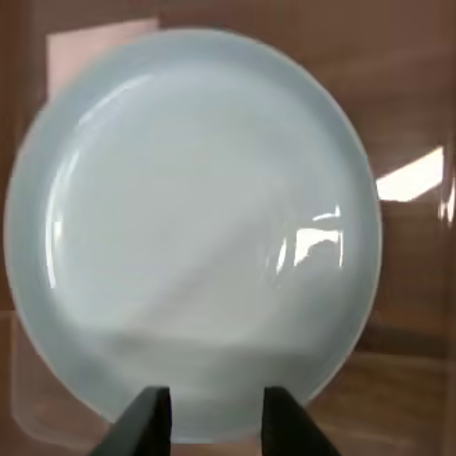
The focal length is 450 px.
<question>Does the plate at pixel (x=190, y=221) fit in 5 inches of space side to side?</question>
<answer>no</answer>
